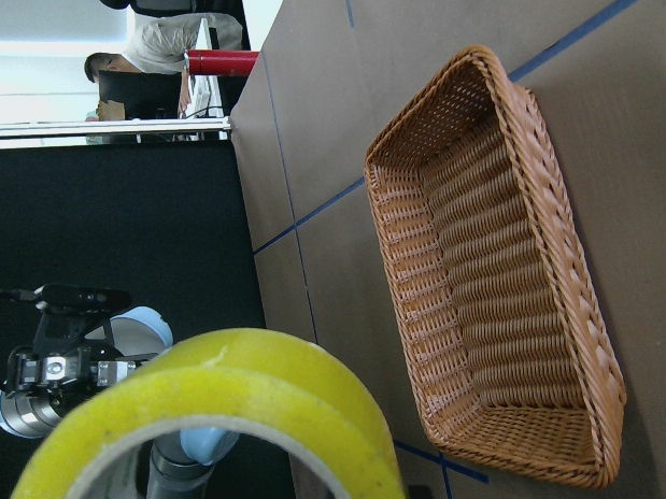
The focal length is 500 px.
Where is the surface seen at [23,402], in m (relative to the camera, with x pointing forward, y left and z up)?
(0.486, 0.301, -0.149)

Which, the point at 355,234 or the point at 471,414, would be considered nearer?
the point at 471,414

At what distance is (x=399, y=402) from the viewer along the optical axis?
73.0 cm

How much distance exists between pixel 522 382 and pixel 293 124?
0.681 m

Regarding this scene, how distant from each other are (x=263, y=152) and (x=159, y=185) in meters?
0.360

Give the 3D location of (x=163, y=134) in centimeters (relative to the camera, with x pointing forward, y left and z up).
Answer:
(138.3, 47.2, 31.8)

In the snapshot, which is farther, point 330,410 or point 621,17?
point 621,17

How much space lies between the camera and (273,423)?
107 millimetres

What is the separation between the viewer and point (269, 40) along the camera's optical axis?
3.412 ft

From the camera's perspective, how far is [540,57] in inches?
16.17

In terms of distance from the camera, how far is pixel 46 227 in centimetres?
126.2

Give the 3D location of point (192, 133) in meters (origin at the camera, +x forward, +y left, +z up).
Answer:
(1.414, 0.400, 0.329)

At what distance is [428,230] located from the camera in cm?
56.9

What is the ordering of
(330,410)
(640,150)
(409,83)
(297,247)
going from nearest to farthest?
(330,410) → (640,150) → (409,83) → (297,247)

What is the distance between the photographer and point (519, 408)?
480 millimetres

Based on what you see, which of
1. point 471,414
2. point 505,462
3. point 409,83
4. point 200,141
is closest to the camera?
point 505,462

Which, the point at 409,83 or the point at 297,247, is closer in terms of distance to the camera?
the point at 409,83

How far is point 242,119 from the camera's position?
1.335 m

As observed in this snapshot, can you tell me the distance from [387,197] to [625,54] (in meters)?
0.284

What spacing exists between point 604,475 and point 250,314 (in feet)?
3.745

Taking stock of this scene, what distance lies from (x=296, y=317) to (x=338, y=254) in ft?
1.055

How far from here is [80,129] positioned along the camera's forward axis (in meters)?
1.275

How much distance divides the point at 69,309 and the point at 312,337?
1.944 feet
